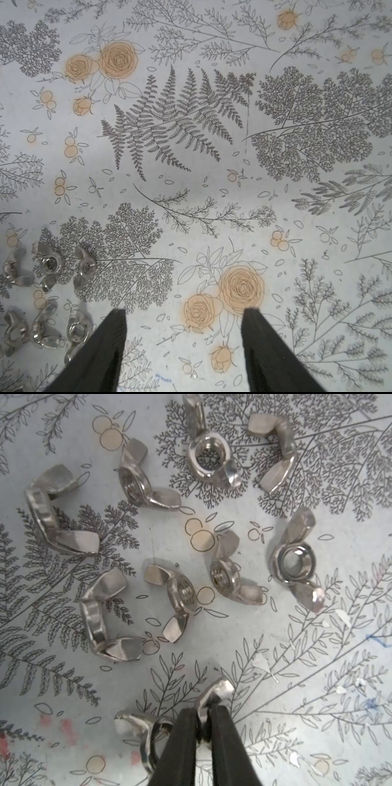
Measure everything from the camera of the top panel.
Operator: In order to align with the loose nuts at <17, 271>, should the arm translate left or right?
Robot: left
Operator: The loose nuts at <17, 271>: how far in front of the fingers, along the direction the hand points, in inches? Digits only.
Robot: 3.4
